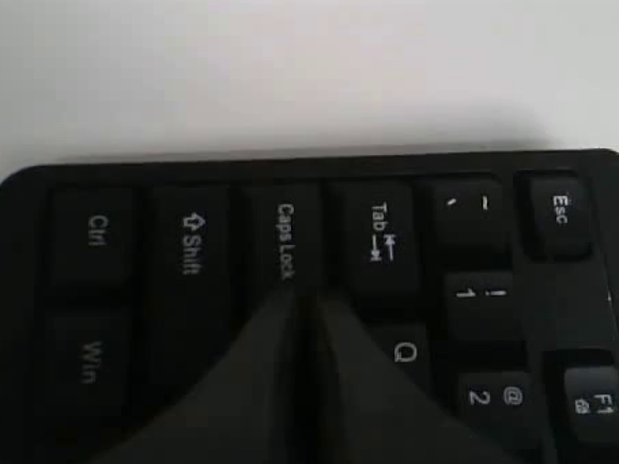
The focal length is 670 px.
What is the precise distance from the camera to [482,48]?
171 millimetres

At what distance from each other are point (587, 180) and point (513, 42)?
4.7cm

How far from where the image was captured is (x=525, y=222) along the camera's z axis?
140mm

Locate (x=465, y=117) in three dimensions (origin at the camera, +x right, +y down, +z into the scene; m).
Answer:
(0.039, -0.028, 0.166)

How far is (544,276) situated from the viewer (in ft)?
0.454

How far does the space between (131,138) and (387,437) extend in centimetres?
10.6

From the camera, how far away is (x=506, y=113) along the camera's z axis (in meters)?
0.167

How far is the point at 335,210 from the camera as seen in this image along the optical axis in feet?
0.451

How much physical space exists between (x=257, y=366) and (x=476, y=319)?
0.196 ft

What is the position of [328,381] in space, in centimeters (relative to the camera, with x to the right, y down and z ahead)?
(0.2, 1.8, 8.4)

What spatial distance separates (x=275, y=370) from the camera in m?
0.087

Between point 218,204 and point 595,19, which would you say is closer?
point 218,204

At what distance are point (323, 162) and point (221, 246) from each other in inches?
1.14

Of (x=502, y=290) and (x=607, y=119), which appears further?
(x=607, y=119)

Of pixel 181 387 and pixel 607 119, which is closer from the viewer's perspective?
pixel 181 387

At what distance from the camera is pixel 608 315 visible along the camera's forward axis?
138mm

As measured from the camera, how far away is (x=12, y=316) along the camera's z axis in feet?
0.426

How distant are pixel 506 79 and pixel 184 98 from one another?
0.081 metres

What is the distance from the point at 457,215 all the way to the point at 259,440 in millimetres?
81

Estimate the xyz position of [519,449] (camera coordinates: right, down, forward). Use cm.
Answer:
(3.8, 3.9, 12.7)

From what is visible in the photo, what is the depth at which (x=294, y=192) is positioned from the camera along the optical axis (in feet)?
0.450
